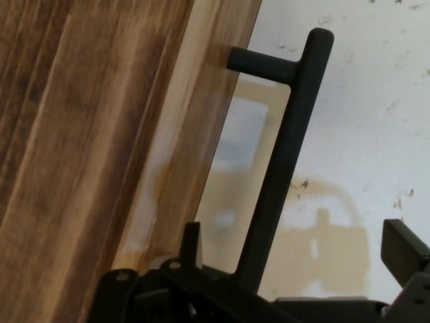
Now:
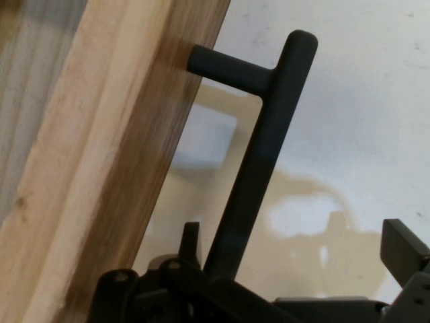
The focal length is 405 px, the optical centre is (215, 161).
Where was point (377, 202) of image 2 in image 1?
out of view
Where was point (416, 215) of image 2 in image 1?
out of view
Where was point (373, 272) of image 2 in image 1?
out of view
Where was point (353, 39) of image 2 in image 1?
out of view
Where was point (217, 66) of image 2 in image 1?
moved
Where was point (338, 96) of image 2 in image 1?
out of view
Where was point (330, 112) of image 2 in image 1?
out of view
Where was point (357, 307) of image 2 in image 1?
on the gripper
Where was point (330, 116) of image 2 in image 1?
out of view
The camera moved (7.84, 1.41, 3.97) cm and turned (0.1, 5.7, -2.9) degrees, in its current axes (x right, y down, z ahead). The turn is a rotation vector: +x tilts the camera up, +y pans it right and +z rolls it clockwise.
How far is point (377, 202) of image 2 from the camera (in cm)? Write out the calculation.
In image 1: out of view, so can't triangulate
Depth by eye ≈ 25.0 cm
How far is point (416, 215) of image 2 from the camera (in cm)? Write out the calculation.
In image 1: out of view, so can't triangulate
Depth by eye ≈ 24.8 cm
